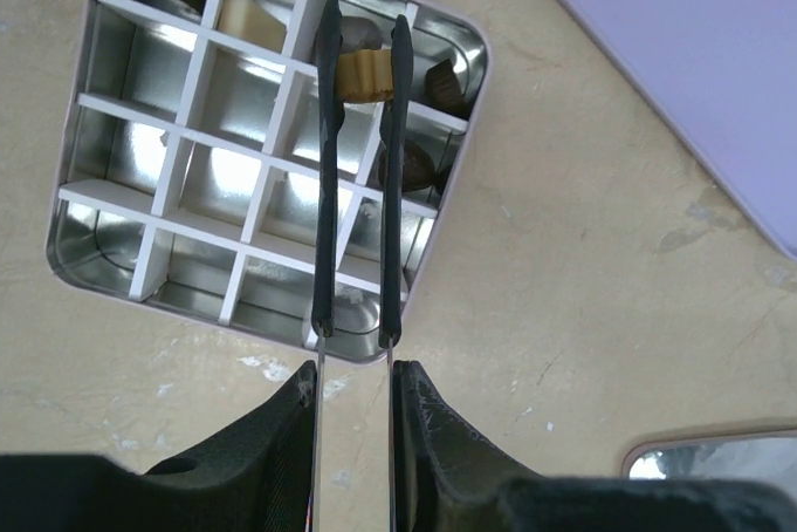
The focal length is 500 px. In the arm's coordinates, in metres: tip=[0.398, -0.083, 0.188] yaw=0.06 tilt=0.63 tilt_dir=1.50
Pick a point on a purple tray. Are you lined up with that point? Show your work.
Purple tray: at (774, 116)
Where the gripper would land, going straight down: (357, 288)
Offset right in the picture ~ 0.259 m
Offset up in the picture ~ 0.096 m
Picture right, in the arm's axes = (cos(yaw), sin(yaw)) = (cos(0.06), sin(0.06)) = (0.998, 0.060)
Picture up, in the arm's axes = (-sin(yaw), cos(yaw)) = (-0.060, 0.998)
Move = offset right * picture right + offset up * picture up = 0.259 * (0.998, 0.060) + 0.096 * (-0.060, 0.998) = (0.253, 0.111) m
New position = tip + move = (0.398, -0.083) + (0.253, 0.111) = (0.651, 0.028) m
Distance to move = sqrt(0.253**2 + 0.111**2) = 0.276 m
Lined up (within 0.02 m)? 0.276 >= 0.02, so no
